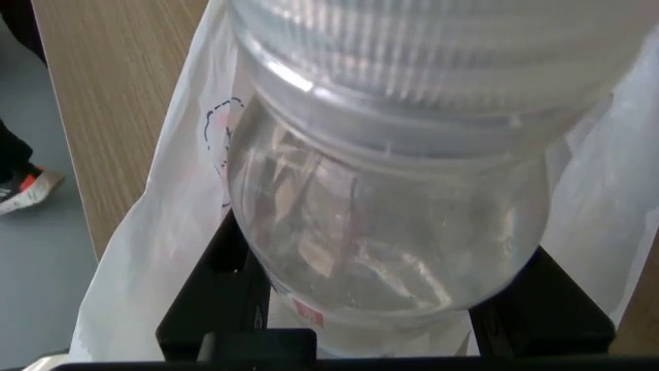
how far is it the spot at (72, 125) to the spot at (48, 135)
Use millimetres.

~1019 millimetres

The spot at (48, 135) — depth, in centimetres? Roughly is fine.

~103 centimetres

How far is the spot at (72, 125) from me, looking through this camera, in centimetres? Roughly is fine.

~26 centimetres

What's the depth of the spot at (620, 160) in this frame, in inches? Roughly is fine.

~6 inches

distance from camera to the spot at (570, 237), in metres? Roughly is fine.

~0.15 metres

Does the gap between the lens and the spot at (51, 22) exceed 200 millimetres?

yep

